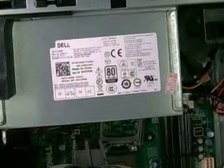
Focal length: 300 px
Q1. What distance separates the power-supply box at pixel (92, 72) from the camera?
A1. About 21.7 centimeters.

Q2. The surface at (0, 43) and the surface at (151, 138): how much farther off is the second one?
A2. Depth difference is 18.6 centimeters.

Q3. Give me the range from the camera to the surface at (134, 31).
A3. Approximately 21.8 centimeters.

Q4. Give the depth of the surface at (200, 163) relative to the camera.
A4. Approximately 38.9 centimeters.

